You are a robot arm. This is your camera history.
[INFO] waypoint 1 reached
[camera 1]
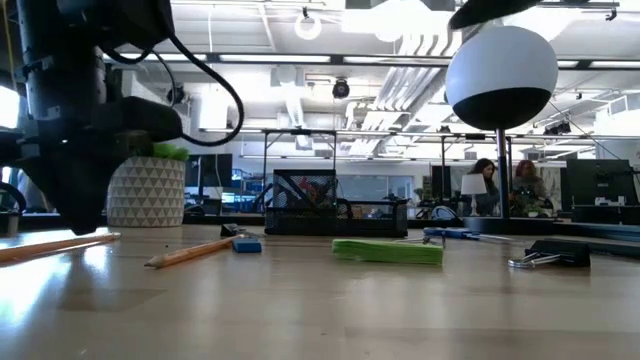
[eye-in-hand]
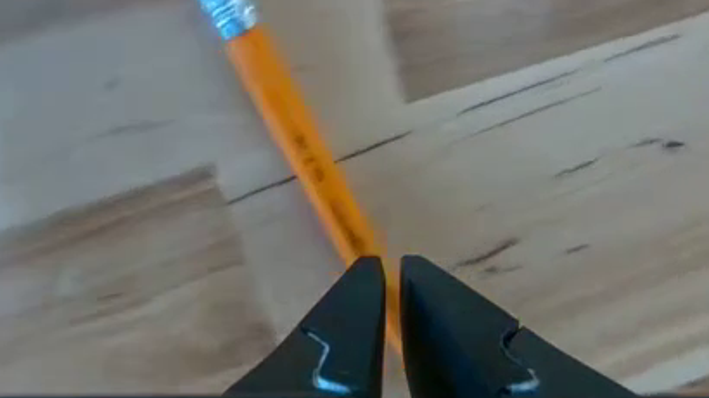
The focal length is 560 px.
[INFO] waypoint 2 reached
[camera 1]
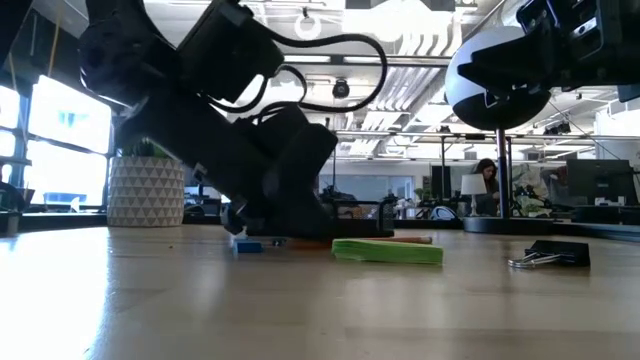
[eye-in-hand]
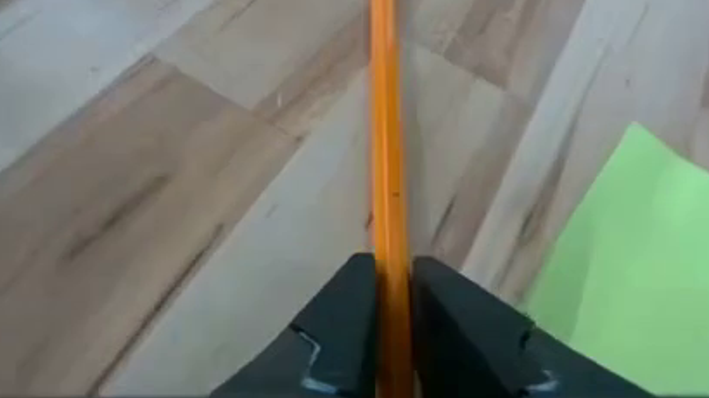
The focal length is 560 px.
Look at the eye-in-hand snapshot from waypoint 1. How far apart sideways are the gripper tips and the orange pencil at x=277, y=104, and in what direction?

Maybe 24 millimeters left.

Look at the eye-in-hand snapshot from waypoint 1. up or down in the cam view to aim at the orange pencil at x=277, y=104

Should be up.

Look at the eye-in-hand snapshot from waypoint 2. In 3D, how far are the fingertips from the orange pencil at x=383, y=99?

Around 37 millimeters to the orange pencil at x=383, y=99.

